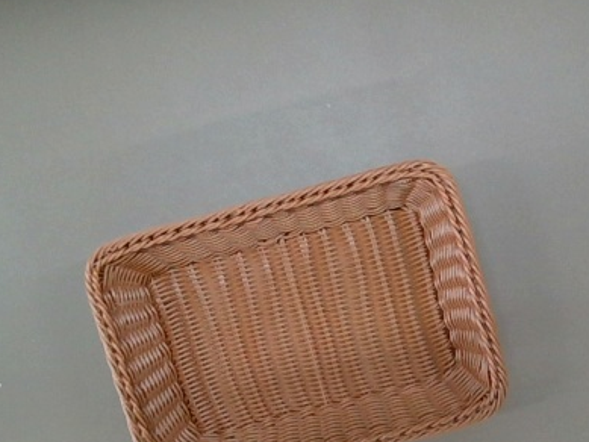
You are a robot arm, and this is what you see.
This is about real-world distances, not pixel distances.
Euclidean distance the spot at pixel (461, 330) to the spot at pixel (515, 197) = 141 mm
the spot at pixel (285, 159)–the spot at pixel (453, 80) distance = 178 mm
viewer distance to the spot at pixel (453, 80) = 563 mm
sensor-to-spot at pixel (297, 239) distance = 575 mm
